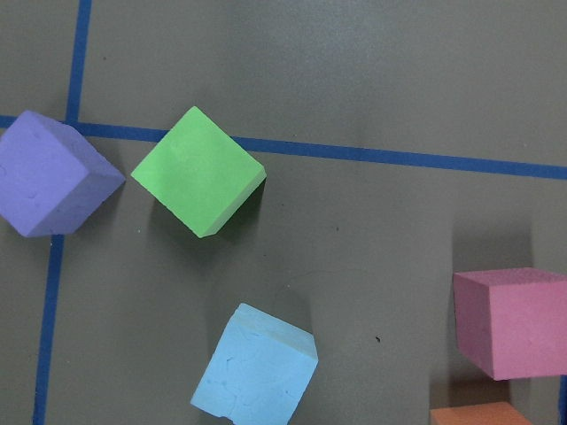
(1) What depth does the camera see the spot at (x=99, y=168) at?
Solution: It's about 28.2 cm away.
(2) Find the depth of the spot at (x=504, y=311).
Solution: I'd say 25.4 cm.
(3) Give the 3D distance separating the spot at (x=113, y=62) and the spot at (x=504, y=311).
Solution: 33.1 cm
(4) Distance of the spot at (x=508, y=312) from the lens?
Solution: I'd estimate 25.4 cm.
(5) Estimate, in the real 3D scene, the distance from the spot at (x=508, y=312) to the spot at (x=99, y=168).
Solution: They're about 28.4 cm apart.
